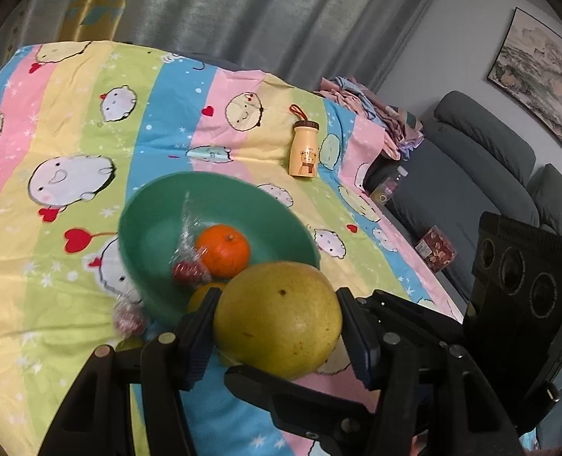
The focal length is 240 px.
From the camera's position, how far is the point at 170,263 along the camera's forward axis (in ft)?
0.785

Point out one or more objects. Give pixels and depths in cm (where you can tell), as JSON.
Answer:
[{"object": "yellow fruit", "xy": [201, 297]}, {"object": "pear", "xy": [278, 320], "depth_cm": 8.3}, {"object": "green bowl", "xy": [156, 228], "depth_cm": 24.9}, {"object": "striped bedsheet", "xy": [71, 137]}, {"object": "orange", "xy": [223, 249], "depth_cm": 24.0}]

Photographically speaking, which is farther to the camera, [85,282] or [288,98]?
[288,98]

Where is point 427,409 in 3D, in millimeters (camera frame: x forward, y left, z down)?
(54, -55, 67)

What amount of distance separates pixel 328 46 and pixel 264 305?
1.221 m

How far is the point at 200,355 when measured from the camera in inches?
3.01

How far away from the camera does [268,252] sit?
1.017ft

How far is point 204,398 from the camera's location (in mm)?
156

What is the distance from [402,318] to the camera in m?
0.122

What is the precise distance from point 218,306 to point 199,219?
217 millimetres

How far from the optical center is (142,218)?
217 mm

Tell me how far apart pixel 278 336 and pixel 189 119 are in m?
0.464

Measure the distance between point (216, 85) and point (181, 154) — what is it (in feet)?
0.555

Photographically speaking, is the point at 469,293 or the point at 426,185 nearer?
the point at 469,293

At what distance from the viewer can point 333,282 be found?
0.339 m

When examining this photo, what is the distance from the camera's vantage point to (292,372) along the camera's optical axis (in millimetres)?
85

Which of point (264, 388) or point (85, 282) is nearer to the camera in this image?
point (264, 388)

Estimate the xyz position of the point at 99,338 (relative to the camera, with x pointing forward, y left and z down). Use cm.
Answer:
(14.7, 16.5, 9.9)
